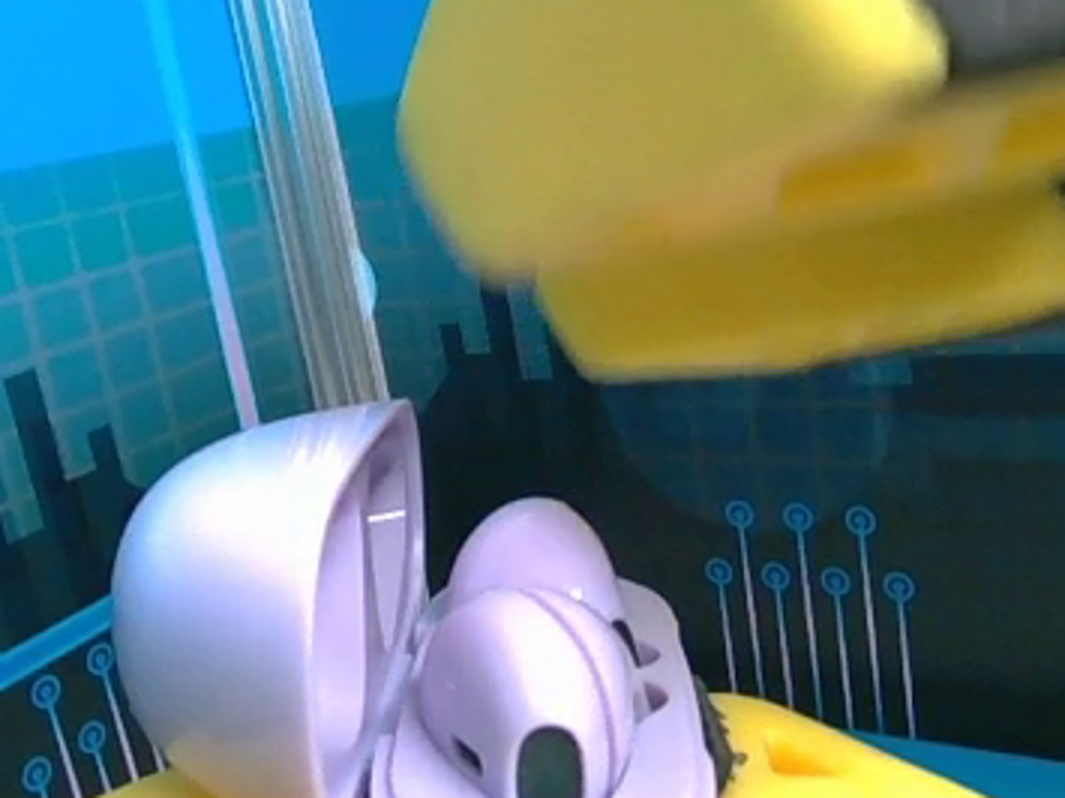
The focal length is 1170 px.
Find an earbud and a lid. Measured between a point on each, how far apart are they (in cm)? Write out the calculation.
Earbud: pixel (523, 676), depth ≈ 6.2 cm
Lid: pixel (271, 586), depth ≈ 6.2 cm
Gap across the image ≈ 1.4 cm
Depth gap = 6.2 − 6.2 = 0.0 cm
Distance = √(gap across the image² + depth gap²) = √(1.4² + 0.0²) = 1.4 cm
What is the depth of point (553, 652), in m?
0.064
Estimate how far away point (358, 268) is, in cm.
79.6
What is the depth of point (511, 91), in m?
0.076
